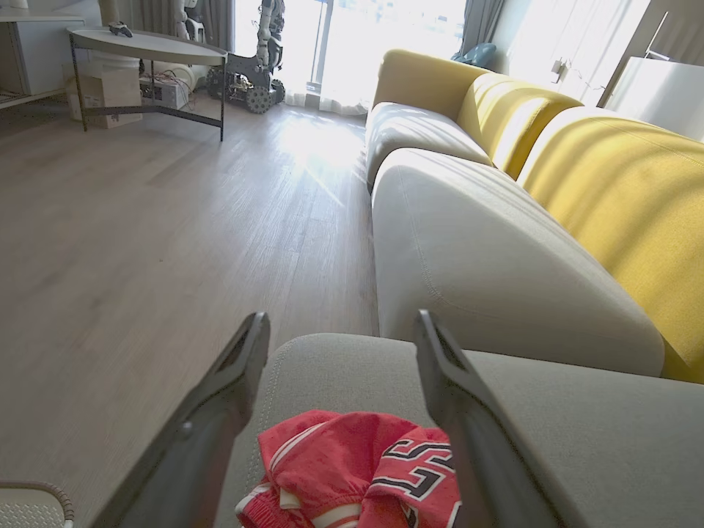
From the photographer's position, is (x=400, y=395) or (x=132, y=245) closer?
(x=400, y=395)

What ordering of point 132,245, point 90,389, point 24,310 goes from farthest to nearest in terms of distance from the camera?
point 132,245
point 24,310
point 90,389

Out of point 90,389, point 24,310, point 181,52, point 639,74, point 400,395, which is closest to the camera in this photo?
point 400,395

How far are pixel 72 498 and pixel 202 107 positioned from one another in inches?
107.50

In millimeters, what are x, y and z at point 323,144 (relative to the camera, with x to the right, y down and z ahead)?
(-201, -826, 2533)

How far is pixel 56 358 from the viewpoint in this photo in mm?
777

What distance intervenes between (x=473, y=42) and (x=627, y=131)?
2.668 metres

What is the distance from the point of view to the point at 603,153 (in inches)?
43.72

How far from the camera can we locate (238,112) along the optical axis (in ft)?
9.170

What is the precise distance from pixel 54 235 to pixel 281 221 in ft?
2.513

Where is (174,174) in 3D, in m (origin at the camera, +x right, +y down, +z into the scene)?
(-0.827, -0.417, 1.663)

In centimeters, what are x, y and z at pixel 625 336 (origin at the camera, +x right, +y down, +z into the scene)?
(52.7, 14.1, 71.7)

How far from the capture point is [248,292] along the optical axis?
1099mm

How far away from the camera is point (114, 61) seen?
6.296 feet

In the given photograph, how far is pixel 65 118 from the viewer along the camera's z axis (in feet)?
6.472

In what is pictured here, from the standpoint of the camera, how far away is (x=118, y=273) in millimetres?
1044

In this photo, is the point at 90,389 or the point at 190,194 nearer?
the point at 90,389

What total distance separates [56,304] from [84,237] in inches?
12.92

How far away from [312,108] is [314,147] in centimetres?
120.8

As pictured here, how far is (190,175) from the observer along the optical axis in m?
1.684

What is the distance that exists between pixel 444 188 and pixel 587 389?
2.392ft

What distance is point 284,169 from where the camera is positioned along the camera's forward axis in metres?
1.997

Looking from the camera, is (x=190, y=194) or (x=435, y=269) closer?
(x=435, y=269)
